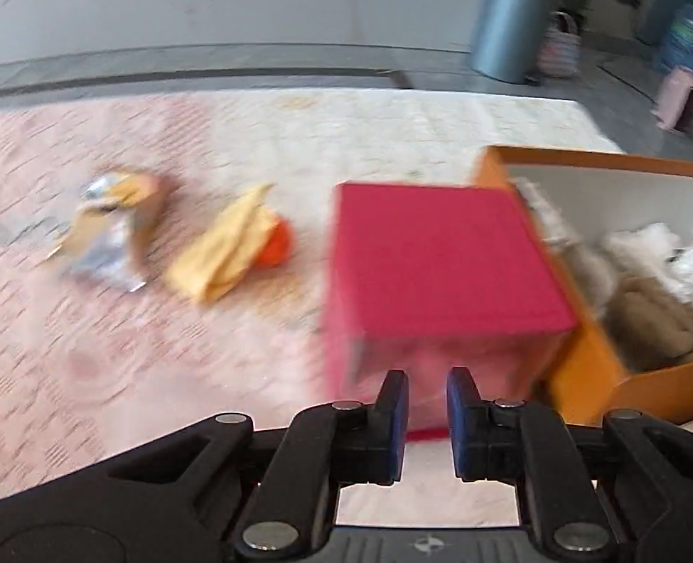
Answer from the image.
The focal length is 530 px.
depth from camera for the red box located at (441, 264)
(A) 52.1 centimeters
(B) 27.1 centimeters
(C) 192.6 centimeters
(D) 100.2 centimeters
B
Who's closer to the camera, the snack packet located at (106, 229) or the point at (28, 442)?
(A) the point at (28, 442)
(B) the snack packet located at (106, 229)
A
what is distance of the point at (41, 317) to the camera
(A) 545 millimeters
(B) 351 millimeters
B
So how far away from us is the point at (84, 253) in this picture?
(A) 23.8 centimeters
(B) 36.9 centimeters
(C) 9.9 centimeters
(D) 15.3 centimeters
B
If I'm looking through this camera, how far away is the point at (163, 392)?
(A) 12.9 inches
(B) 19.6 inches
A
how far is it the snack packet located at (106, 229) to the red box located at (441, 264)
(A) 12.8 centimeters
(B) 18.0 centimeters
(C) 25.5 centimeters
C
